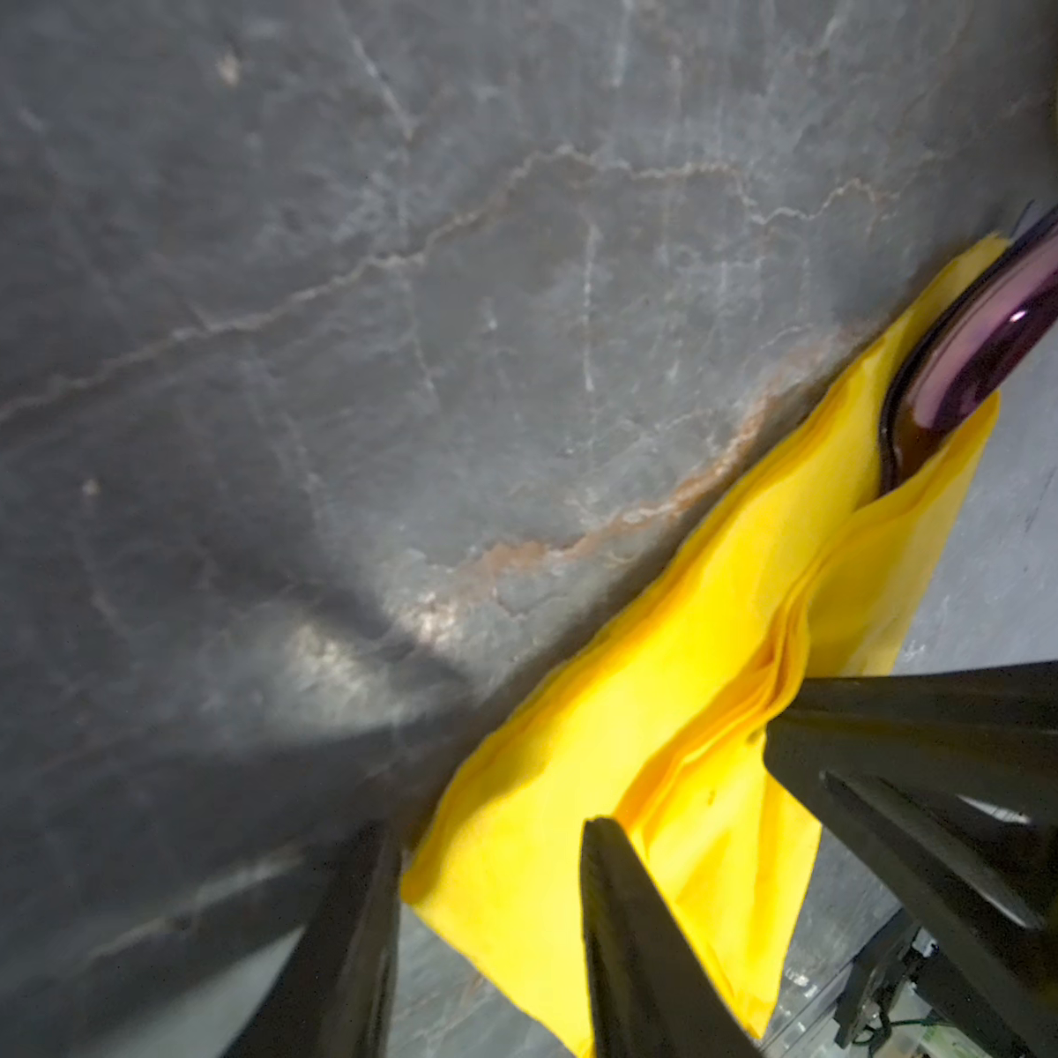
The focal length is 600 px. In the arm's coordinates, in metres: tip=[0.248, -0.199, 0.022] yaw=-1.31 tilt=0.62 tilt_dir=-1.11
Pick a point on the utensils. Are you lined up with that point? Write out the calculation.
Utensils: pixel (997, 339)
Spot straight below the gripper: (461, 848)
Gap right in the image ≈ 0.128 m
Gap up in the image ≈ 0.070 m
Image right, in the arm's axes = (cos(yaw), sin(yaw)) = (cos(-1.31), sin(-1.31)) = (0.258, -0.966)
Image up, in the arm's axes = (-sin(yaw), cos(yaw)) = (0.966, 0.258)
Move = gap right × image right + gap up × image up = 0.128 × (0.258, -0.966) + 0.070 × (0.966, 0.258) = (0.101, -0.106) m
Goal = tip + move = (0.248, -0.199) + (0.101, -0.106) = (0.349, -0.305) m
Distance to move = √(0.101² + (-0.106)²) = 0.146 m
Lined up (within 0.02 m)? 0.146 ≥ 0.02, so no
